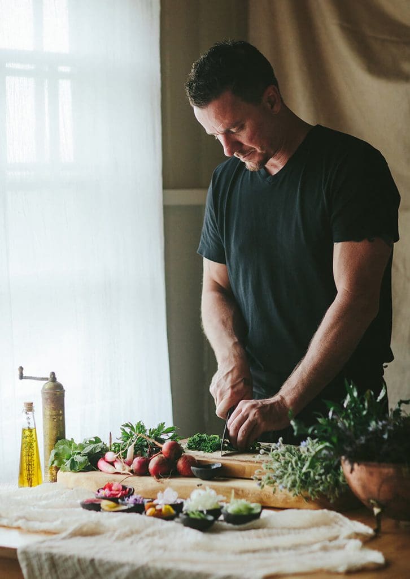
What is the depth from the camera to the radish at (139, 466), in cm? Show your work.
Edges: (140, 456), (140, 476)
Real size across the line of sight ≈ 5.1 cm
Size in pixels = 476 − 456 = 20 px
Focal length ≈ 750 px
Distance = focal length × real size ÷ size in pixels = 750 × 5.1 ÷ 20 = 191.2 cm
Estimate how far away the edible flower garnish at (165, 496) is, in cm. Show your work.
Edges: (154, 500), (178, 500)
Real size across the line of sight ≈ 5.4 cm
Size in pixels = 178 − 154 = 24 px
Distance = focal length × real size ÷ size in pixels = 750 × 5.4 ÷ 24 = 168.8 cm
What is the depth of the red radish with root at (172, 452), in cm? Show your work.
Edges: (161, 451), (183, 451)
Real size across the line of sight ≈ 5.7 cm
Size in pixels = 183 − 161 = 22 px
Distance = focal length × real size ÷ size in pixels = 750 × 5.7 ÷ 22 = 194.3 cm
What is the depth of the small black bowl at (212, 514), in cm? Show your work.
Edges: (200, 512), (221, 506)
Real size across the line of sight ≈ 4.6 cm
Size in pixels = √((221 − 200)² + (512 − 506)²) = 22 px
Distance = focal length × real size ÷ size in pixels = 750 × 4.6 ÷ 22 = 156.8 cm
